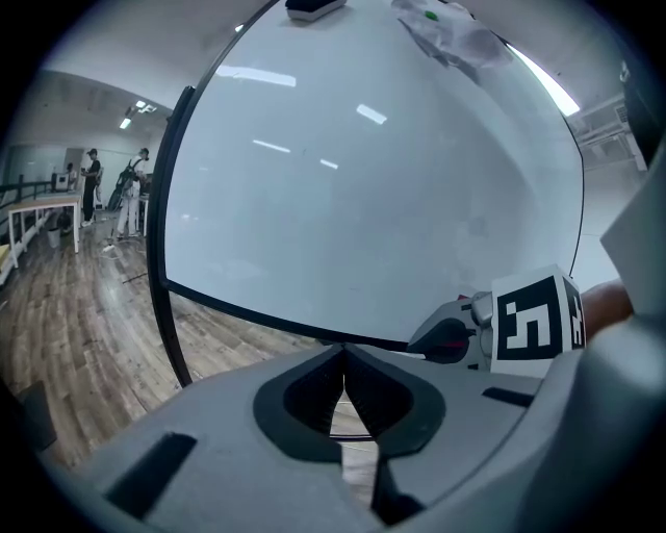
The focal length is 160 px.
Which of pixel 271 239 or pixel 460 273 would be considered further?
pixel 460 273

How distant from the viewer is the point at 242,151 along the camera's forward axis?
14.6 centimetres

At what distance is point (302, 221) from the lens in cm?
17.4

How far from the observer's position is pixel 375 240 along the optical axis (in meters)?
0.185

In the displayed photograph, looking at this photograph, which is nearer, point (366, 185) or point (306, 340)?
point (366, 185)

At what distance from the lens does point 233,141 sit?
141 millimetres

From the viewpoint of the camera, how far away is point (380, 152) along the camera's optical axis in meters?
0.157

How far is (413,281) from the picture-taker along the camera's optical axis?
7.99 inches

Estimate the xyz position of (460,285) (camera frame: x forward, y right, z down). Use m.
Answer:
(0.210, 0.190, 0.029)

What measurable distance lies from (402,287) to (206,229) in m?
0.273

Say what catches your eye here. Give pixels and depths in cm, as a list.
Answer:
- whiteboard [363,187]: 16.8 cm

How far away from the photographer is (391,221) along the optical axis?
18.0 cm

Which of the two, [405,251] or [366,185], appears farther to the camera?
[405,251]

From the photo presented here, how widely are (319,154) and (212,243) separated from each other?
174 millimetres

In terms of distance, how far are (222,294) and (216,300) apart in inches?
0.65

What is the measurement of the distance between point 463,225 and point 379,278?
145 millimetres

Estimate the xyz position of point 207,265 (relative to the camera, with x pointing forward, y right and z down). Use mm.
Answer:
(181, -182, -1)

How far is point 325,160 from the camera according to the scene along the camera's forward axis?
0.157m
